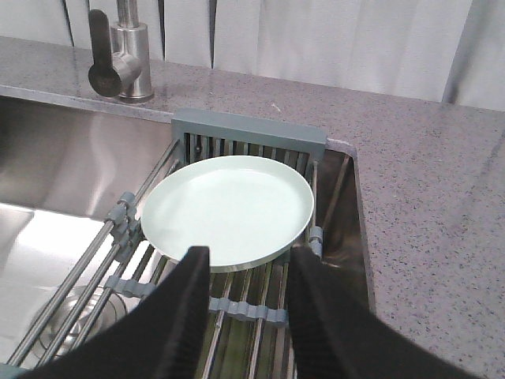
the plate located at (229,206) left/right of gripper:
left
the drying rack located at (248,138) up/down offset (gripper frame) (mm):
59 down
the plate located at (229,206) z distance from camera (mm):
441
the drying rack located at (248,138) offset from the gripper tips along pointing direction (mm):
368
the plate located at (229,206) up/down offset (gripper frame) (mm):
119 down
